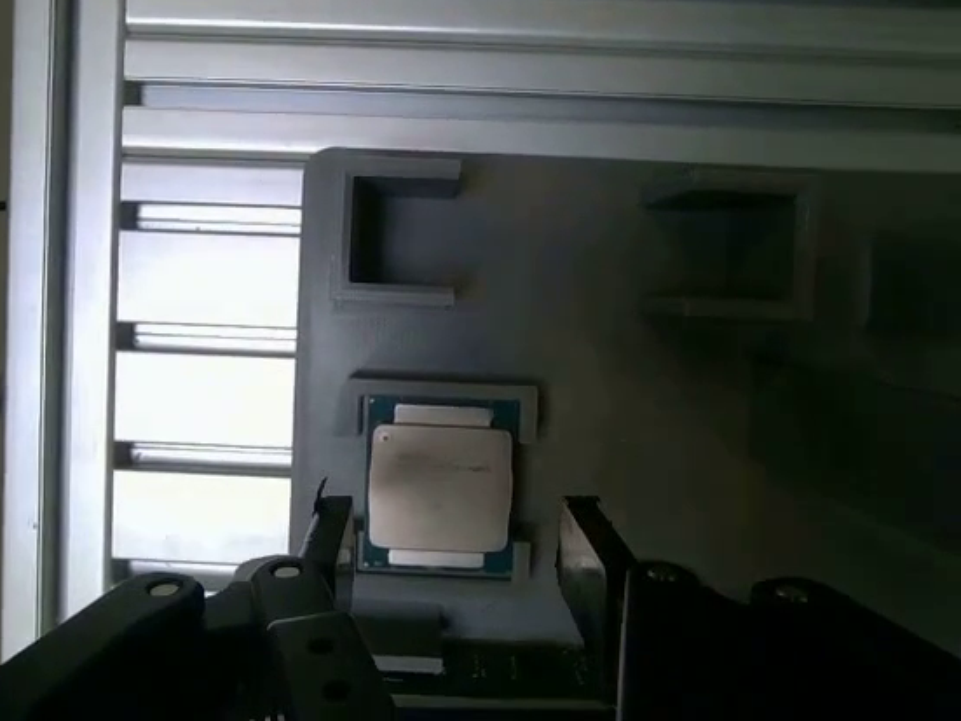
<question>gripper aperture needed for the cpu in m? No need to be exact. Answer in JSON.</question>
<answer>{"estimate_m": 0.04}</answer>
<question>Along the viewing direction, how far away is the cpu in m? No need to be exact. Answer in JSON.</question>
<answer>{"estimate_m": 0.20}</answer>
